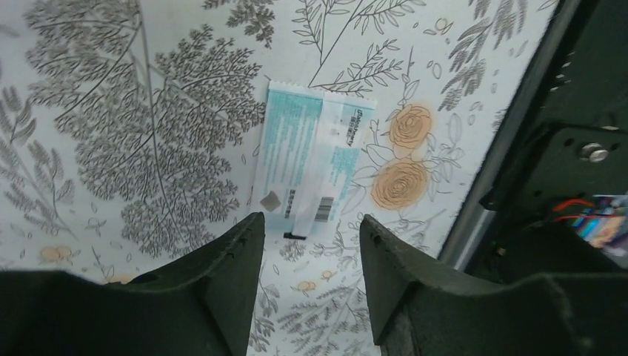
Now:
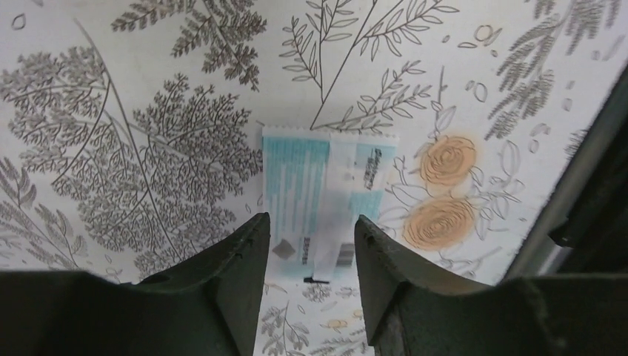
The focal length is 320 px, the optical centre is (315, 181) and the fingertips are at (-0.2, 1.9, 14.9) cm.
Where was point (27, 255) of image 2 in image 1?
[2, 200]
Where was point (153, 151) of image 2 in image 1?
[167, 95]
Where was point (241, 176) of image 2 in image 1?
[242, 126]
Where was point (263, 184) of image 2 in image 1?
[262, 135]
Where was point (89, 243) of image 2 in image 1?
[77, 189]
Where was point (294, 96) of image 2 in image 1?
[299, 57]
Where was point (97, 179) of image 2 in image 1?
[104, 119]
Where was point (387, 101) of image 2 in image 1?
[370, 69]
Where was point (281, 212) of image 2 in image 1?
[274, 163]
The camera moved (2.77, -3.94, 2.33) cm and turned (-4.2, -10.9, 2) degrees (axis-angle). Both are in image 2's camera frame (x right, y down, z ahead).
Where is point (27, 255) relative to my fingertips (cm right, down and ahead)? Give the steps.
Match in image 1: (2, 200)
Lens distortion: small
Corrected for the turn = (2, 200) rotated by (4.2, 10.9, -2) degrees = (104, 184)
Disparity in x = 104 - 27 = 77 px
Pixels from centre = 104 - 315 = -211 px
Depth = (focal length * move right - pixels from centre * move ahead) / disparity = (320 * 2.77 - (-211) * 2.33) / 77 = (886.4 - (-491.63)) / 77 = 1378.03 / 77 = 17.9 cm
Right of the camera ~ -16.3 cm
Down from the camera ~ 4.2 cm
Offset = (right, down, depth) - fingertips = (-16.3, 4.2, 17.9) - (-0.2, 1.9, 14.9) = (-16.1, 2.3, 3.0) cm
Would closing now pinch that exact spot? no
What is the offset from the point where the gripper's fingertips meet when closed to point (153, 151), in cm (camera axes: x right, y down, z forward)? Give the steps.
Match in image 1: (167, 95)
Lens distortion: small
Corrected for the turn = (167, 95) rotated by (4.2, 10.9, -2) degrees = (230, 80)
Disparity in x = 230 - 153 = 77 px
Pixels from centre = 230 - 315 = -85 px
Depth = (focal length * move right - pixels from centre * move ahead) / disparity = (320 * 2.77 - (-85) * 2.33) / 77 = (886.4 - (-198.05)) / 77 = 1084.45 / 77 = 14.1 cm
Right of the camera = (x - centre x) * depth / focal length = (153 - 315) * 14.1 / 320 = -7.1 cm
Down from the camera = (y - centre y) * depth / focal length = (151 - 181) * 14.1 / 320 = -1.3 cm
Offset = (right, down, depth) - fingertips = (-7.1, -1.3, 14.1) - (-0.2, 1.9, 14.9) = (-6.9, -3.2, -0.8) cm
Would closing now pinch that exact spot? no
